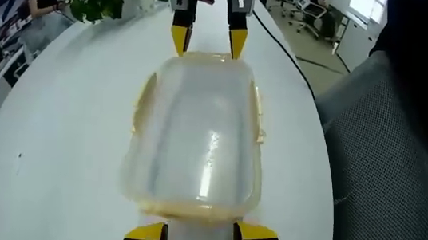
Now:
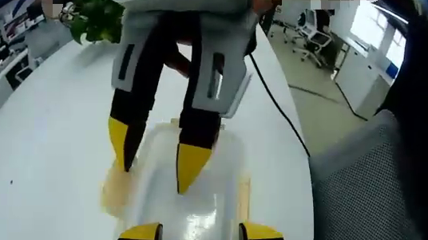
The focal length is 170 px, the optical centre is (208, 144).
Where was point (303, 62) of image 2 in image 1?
[300, 33]
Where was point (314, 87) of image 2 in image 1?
[315, 57]
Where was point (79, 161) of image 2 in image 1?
[92, 114]
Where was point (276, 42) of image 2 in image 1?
[275, 15]
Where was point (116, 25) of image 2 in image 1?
[114, 2]
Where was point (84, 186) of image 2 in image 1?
[97, 134]
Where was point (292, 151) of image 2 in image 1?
[298, 91]
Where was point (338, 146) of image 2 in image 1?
[341, 83]
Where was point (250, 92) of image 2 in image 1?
[253, 45]
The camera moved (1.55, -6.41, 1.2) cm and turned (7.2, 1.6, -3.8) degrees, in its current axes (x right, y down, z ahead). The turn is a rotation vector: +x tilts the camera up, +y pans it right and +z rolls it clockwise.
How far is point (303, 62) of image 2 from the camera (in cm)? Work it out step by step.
Same point in image 1: (300, 33)
Lens distortion: too large to triangulate
Depth ≈ 224.6 cm
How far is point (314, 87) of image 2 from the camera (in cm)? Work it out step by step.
Same point in image 1: (315, 57)
Lens distortion: too large to triangulate
Depth ≈ 184.0 cm
